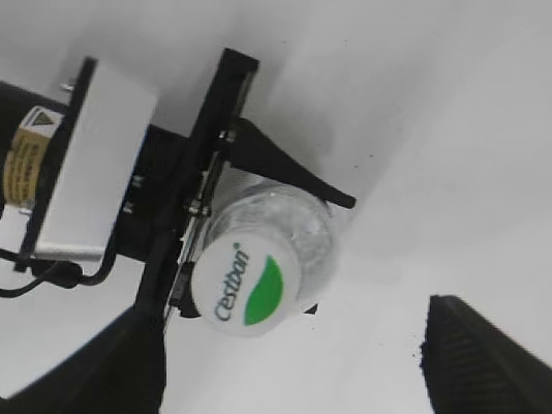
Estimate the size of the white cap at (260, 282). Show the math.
Real size ≈ 3.1 cm
Opposite edges: (191, 282), (300, 282)
Size in the image = 300 − 191 = 109 px
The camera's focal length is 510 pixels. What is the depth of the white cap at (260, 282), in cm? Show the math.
Distance = focal length × real size / size in the image = 510 × 3.1 / 109 = 14.5 cm
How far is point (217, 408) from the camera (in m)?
0.34
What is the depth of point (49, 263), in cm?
28.6
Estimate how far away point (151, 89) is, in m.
0.17
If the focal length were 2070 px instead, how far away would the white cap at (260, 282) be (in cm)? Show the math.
Distance = focal length × real size / size in the image = 2070 × 3.1 / 109 = 58.9 cm
